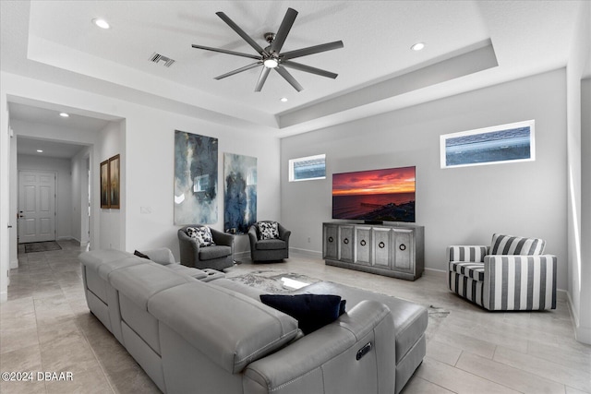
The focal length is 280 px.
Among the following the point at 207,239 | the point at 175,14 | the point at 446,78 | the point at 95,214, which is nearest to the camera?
the point at 175,14

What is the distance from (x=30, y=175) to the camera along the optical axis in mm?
8469

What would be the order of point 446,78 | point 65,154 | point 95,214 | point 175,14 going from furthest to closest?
point 65,154
point 95,214
point 446,78
point 175,14

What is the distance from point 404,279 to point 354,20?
3.63 metres

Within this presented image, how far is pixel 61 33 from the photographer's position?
10.5 ft

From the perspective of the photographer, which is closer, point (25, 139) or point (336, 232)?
point (336, 232)

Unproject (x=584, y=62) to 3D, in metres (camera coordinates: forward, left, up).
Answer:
(2.32, -2.41, 1.12)

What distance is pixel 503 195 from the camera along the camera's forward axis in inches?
156

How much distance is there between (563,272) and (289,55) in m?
4.29

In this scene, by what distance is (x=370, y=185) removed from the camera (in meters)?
5.14

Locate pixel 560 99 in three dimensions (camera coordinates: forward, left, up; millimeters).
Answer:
(3555, -3391, 1250)

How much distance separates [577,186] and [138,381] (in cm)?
408

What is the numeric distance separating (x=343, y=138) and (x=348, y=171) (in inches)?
27.9

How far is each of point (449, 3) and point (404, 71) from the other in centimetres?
149

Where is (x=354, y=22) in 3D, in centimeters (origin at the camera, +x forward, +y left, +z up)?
(304, -64, 191)

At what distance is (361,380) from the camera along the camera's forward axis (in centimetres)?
125

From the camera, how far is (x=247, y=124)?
5812 millimetres

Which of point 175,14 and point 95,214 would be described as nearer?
point 175,14

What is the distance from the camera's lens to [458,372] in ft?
6.54

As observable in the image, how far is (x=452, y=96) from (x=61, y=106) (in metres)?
5.86

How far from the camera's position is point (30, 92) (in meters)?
3.68

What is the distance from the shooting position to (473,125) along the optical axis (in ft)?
13.9

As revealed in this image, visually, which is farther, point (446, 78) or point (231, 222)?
point (231, 222)
